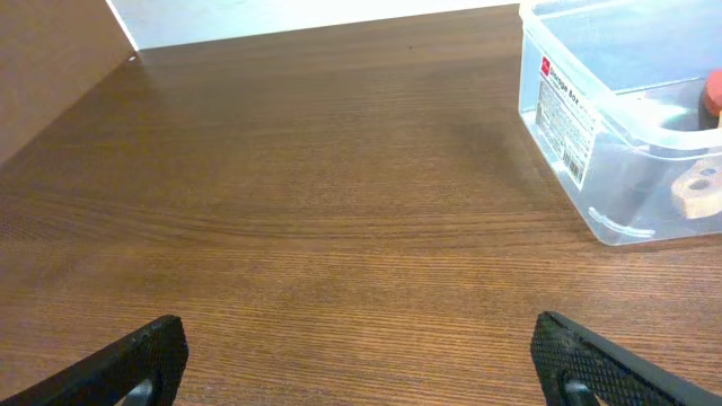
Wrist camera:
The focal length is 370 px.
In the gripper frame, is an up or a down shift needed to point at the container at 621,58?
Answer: up
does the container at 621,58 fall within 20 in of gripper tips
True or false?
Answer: true
